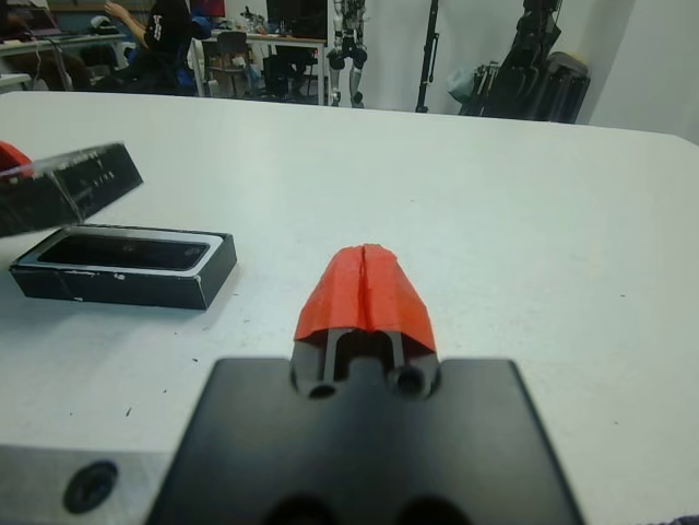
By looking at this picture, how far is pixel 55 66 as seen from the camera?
2.220 meters

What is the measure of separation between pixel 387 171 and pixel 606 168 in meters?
0.284

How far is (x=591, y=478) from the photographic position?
11.8 cm

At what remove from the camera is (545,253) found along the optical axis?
241 mm

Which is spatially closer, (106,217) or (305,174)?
(106,217)

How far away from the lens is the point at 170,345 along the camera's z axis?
15.5cm

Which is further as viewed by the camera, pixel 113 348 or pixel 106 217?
pixel 106 217

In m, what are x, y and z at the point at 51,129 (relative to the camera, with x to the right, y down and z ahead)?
(-0.393, -0.196, 0.404)

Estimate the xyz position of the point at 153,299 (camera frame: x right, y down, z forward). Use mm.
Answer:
(-109, 8, 171)

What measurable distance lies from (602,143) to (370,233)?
47.4cm

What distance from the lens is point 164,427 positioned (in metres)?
0.125

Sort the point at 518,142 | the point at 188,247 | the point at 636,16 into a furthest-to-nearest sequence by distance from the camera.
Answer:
the point at 636,16 → the point at 518,142 → the point at 188,247

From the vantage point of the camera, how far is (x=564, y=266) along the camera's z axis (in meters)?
0.228

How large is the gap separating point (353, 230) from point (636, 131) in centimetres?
64.9

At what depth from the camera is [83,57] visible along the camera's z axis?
2.453 m

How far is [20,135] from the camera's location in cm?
38.8

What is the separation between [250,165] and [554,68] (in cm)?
260.0

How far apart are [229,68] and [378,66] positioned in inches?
55.38

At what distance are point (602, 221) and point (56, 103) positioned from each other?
30.35 inches

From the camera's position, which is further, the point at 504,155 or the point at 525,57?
the point at 525,57

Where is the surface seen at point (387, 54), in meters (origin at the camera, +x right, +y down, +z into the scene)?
(0.223, -1.889, 2.679)

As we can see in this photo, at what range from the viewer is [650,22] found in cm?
175.1

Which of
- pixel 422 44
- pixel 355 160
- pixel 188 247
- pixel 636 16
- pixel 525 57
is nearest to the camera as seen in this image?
pixel 188 247
